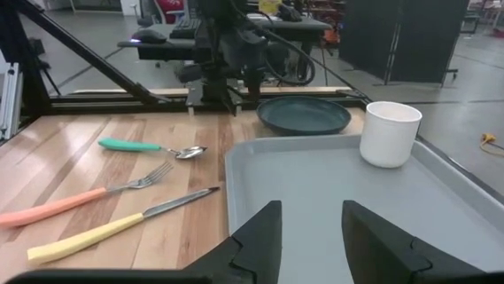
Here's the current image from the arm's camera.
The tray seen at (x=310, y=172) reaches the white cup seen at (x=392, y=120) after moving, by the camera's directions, 120 millimeters right, 79 millimeters up and 34 millimeters back.
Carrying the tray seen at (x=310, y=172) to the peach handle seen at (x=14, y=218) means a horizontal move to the left in the frame.
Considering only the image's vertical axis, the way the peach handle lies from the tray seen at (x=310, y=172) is down.
